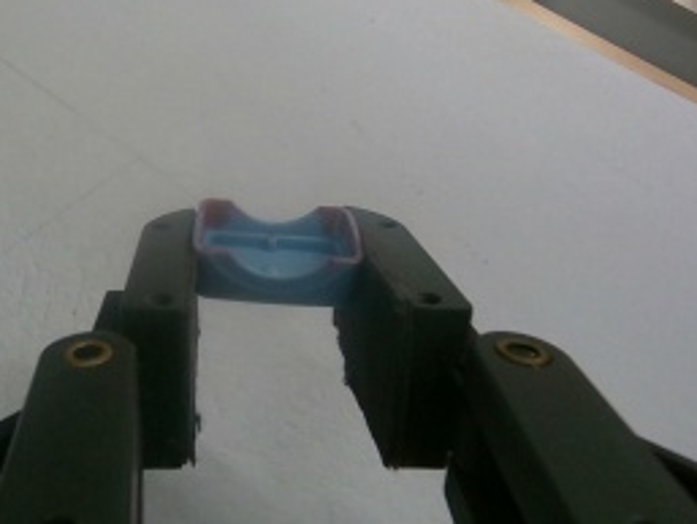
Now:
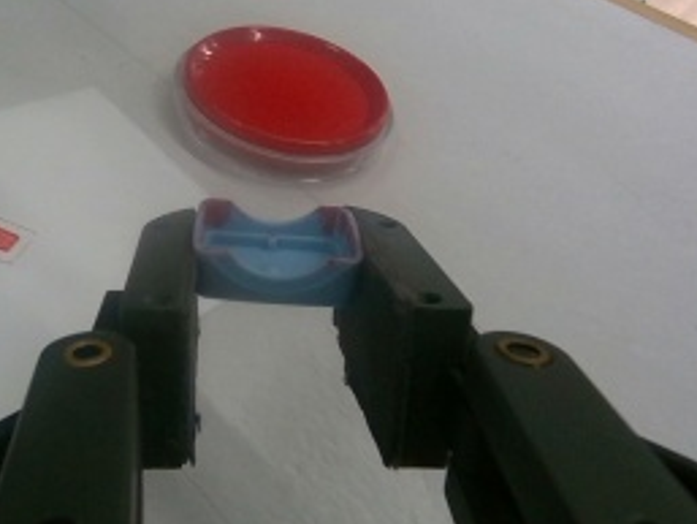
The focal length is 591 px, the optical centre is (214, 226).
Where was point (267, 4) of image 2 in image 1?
out of view
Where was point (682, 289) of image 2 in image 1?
[227, 62]
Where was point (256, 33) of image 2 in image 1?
out of view
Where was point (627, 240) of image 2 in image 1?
[198, 32]
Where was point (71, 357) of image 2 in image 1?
on the gripper
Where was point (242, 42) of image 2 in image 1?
out of view
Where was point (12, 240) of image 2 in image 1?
out of view
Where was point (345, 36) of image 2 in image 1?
out of view
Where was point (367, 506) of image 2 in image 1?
out of view
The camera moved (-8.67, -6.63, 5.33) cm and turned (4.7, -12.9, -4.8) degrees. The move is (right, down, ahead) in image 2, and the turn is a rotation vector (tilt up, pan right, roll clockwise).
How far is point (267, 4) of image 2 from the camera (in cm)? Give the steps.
In image 1: out of view, so can't triangulate
Depth by eye ≈ 28.5 cm
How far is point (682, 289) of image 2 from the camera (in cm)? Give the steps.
In image 1: (227, 62)
Lens distortion: small
Corrected for the turn = (227, 62) rotated by (-4.7, 12.9, 4.8) degrees = (374, 116)
Parallax in x = 374 − 682 = -308 px
Pixels from centre = 374 − 214 = 160 px
Depth = (focal length × move right − pixels from centre × move ahead) / parallax = (591 × (-8.67) − 160 × 5.33) / (-308) = (-5123.97 − 852.8) / (-308) = -5976.77 / (-308) = 19.4 cm
